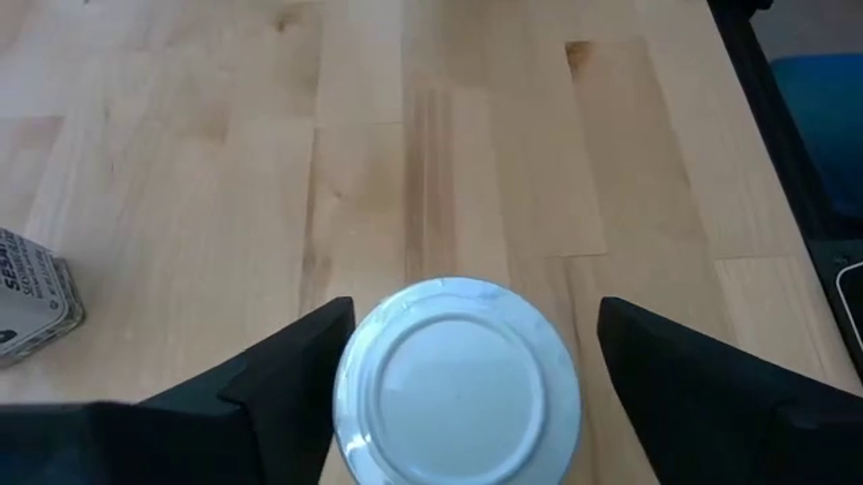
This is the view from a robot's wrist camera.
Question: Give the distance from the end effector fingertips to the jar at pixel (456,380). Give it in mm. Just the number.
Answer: 36

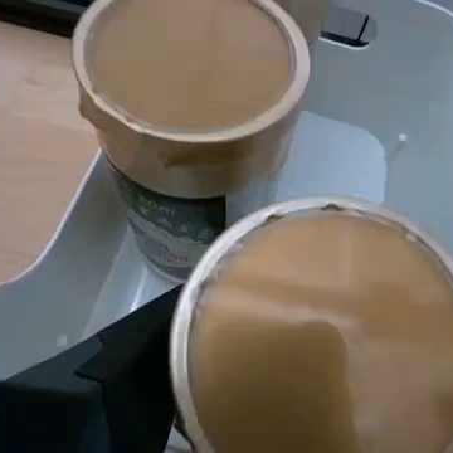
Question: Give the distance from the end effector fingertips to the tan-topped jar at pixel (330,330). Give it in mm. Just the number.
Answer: 34

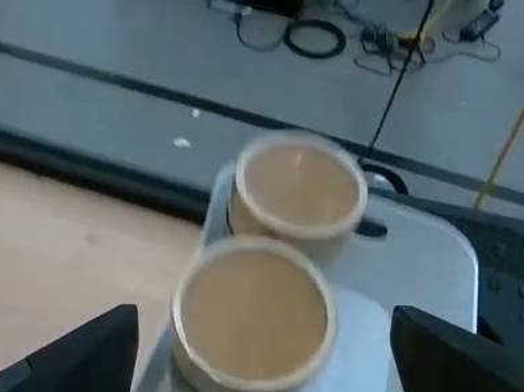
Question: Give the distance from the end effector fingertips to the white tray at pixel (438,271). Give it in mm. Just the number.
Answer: 165

